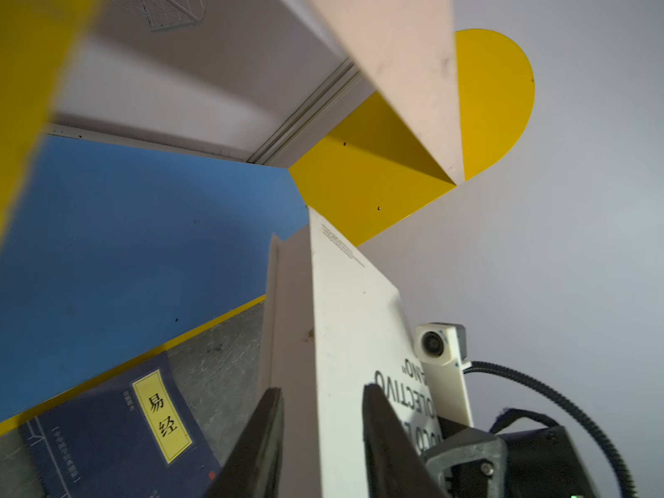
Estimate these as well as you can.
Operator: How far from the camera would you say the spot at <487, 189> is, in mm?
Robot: 564 millimeters or so.
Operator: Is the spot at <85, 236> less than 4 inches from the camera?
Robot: nope
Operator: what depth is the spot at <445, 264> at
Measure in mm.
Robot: It's about 613 millimeters away.
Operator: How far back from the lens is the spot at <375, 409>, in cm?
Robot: It's 8.2 centimeters away.
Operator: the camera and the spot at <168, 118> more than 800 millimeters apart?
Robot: nope
